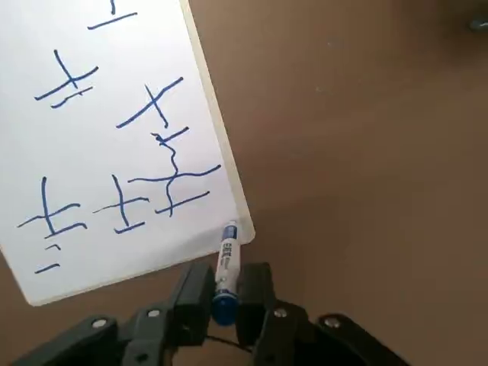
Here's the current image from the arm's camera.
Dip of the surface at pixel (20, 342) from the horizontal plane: 0°
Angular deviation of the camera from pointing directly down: 12°
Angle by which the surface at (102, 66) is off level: 0°
